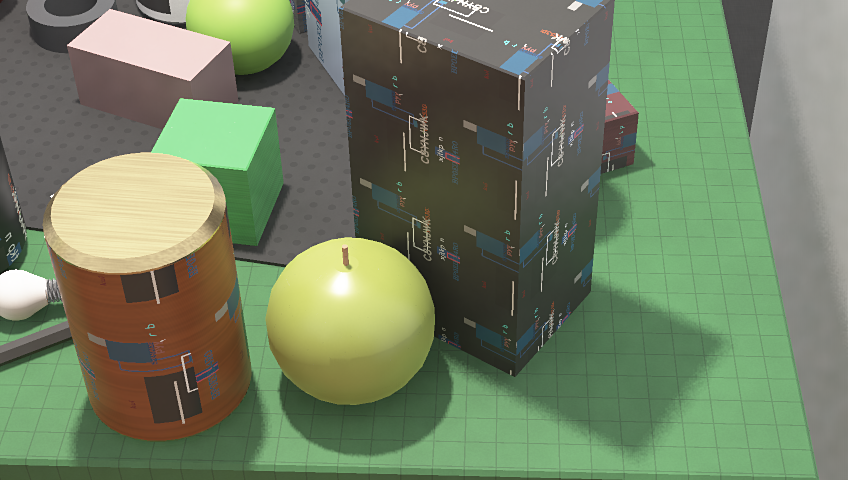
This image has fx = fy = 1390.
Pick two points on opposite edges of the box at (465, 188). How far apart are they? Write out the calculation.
Actual size ≈ 11.1 cm
Edges: (352, 188), (598, 188)
Size in pixels = 598 − 352 = 246 px
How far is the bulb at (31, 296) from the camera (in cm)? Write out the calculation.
Actual size ≈ 2.0 cm
Edges: (31, 273), (31, 315)
Size in pixels = 315 − 273 = 42 px
Depth = focal length × actual size / size in pixels = 1390 × 2.0 / 42 = 66.2 cm
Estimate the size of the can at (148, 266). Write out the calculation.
Actual size ≈ 12.6 cm
Edges: (118, 156), (194, 435)
Size in pixels = √((194 − 118)² + (435 − 156)²) = 289 px
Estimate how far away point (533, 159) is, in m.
0.559
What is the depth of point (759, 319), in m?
0.661
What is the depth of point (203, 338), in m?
0.578
